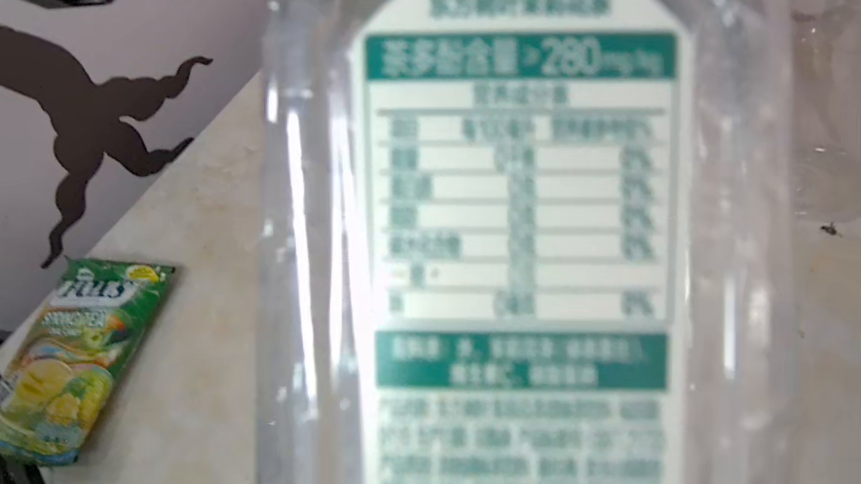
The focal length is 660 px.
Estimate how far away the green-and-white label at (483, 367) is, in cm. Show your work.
Actual span ≈ 3.4 cm
Endpoints: (364, 365), (684, 371)
Span in pixels = √((684 - 364)² + (371 - 365)²) = 320 px
Distance = focal length · actual span / span in pixels = 660 · 3.4 / 320 = 7.0 cm
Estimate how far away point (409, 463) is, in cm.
7.1
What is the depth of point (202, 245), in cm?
55.2
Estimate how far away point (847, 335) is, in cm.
32.2
